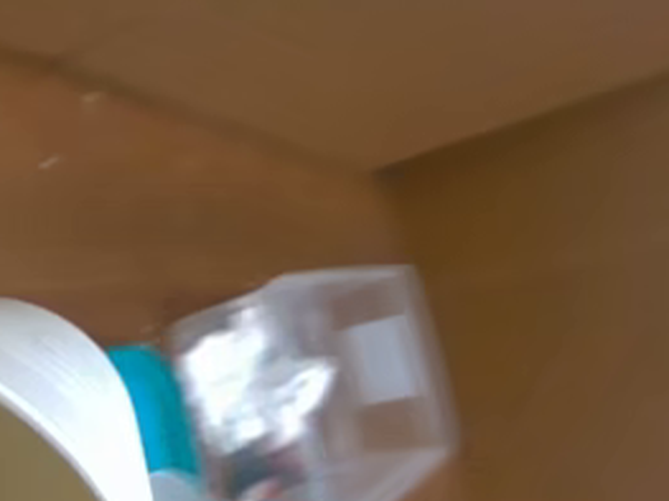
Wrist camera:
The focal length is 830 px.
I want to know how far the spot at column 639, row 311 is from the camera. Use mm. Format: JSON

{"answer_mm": 1125}

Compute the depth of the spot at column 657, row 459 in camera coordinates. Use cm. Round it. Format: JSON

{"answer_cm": 112}

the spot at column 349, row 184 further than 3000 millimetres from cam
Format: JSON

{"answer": false}

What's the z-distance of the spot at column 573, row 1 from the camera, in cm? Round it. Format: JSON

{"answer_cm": 72}

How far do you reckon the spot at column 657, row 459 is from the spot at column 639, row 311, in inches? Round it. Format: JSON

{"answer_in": 7}

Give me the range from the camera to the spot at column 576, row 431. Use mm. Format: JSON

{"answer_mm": 1152}

